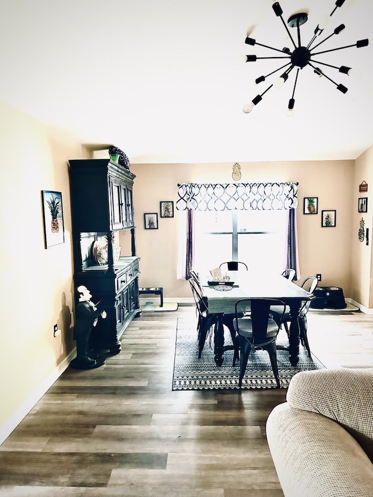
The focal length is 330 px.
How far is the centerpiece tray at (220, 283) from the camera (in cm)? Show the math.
Edges: (207, 283), (233, 284)
True size ≈ 31.9 cm
Size in the image = √((233 - 207)² + (284 - 283)²) = 26 px
Depth = focal length · true size / size in the image = 330 · 31.9 / 26 = 404.9 cm
